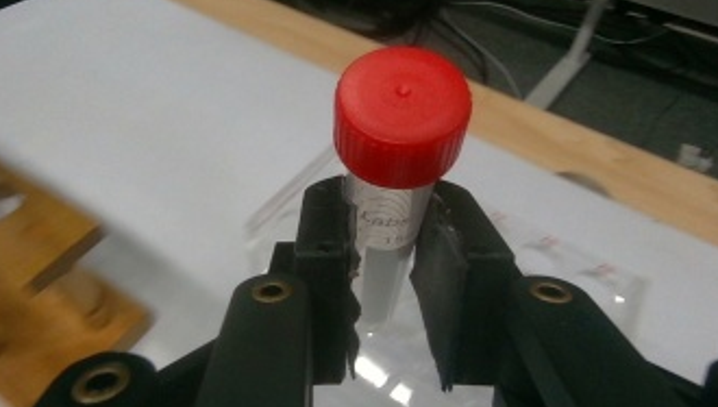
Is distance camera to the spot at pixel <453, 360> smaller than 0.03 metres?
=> no
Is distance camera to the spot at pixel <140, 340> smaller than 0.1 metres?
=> no
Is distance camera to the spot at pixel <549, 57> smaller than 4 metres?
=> yes
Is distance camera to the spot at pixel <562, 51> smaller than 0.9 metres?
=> no
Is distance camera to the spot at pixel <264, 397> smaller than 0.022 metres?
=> no
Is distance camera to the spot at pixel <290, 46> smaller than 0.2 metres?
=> no
